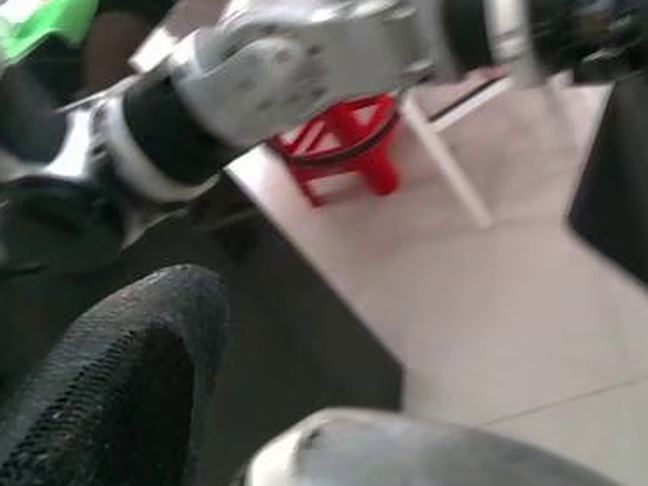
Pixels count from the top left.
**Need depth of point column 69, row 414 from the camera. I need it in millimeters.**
Somewhere near 69 millimeters.

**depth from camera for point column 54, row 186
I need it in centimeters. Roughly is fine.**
Roughly 31 centimeters from the viewpoint.

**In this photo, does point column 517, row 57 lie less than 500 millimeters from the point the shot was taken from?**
Yes.

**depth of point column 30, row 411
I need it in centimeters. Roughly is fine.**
Roughly 7 centimeters.

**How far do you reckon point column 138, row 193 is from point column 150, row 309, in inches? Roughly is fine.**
My estimate is 10 inches.

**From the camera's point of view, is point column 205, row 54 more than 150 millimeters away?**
Yes.

